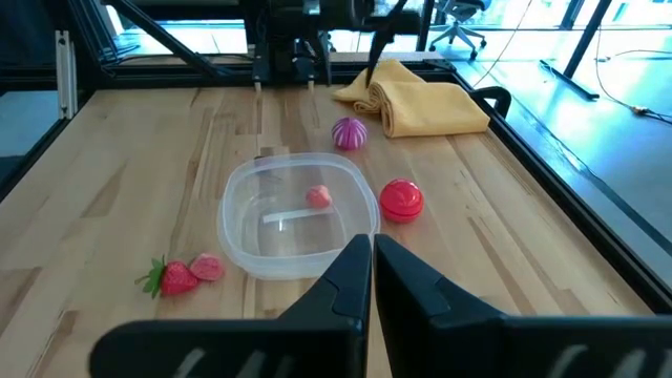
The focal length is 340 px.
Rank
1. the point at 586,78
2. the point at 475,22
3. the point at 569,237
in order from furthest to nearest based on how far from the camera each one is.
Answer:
the point at 475,22 → the point at 586,78 → the point at 569,237

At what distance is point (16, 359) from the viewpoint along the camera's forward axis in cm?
28.7

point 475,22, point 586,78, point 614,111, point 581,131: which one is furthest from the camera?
point 475,22

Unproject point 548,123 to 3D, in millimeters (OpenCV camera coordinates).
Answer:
(1573, -512, 2579)

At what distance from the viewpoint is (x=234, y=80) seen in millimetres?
693

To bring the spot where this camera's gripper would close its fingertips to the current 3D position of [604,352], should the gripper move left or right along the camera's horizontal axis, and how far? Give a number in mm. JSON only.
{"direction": "right", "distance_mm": 17}

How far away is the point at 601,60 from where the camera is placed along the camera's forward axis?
340.3 cm

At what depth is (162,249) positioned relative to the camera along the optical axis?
0.38m

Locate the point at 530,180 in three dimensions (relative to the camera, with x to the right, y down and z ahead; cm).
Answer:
(28.6, -1.6, 51.4)

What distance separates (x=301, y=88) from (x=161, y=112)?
272 millimetres

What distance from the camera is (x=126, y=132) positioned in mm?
554

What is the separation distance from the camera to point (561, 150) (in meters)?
2.31

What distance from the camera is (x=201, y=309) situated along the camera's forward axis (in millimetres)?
331

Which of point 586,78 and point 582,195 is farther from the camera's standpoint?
point 586,78

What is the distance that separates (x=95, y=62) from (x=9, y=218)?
0.35 meters

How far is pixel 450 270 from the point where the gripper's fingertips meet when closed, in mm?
304

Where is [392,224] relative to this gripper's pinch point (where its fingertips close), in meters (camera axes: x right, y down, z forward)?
(0.053, 0.024, 0.322)

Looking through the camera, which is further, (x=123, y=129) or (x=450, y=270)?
(x=123, y=129)

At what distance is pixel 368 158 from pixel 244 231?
0.740ft

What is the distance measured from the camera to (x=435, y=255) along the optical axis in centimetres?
39.7

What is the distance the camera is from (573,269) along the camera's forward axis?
0.39 metres

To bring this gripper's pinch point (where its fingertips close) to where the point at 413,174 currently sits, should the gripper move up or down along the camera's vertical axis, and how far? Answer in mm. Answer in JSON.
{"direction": "up", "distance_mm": 42}

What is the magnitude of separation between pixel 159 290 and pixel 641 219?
2.33 metres

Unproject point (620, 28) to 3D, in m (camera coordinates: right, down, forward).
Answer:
(2.958, -1.723, 3.596)

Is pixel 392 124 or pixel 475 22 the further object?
pixel 475 22

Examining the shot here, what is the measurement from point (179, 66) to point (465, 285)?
2.227ft

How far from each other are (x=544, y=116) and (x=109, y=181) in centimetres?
296.9
